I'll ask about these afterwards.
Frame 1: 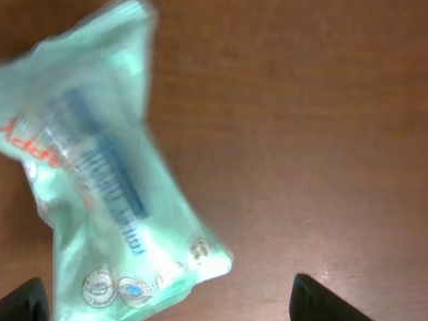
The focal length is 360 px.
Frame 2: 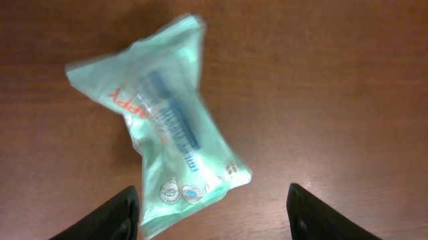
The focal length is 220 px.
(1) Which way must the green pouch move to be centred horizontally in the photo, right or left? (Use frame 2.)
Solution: right
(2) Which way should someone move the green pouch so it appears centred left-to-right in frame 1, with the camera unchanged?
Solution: right
